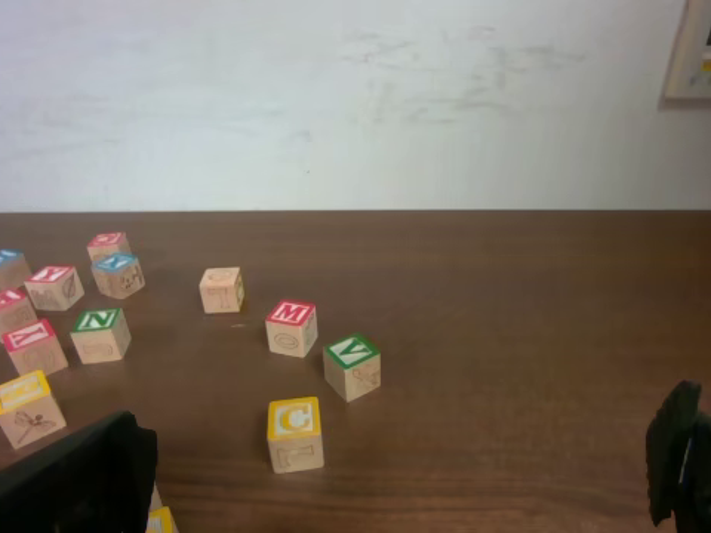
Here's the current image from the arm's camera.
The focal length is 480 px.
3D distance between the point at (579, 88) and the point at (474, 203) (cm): 18.0
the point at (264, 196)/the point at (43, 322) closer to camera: point at (43, 322)
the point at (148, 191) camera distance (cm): 63.1
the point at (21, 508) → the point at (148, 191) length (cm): 62.3
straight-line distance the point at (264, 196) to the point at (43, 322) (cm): 30.9
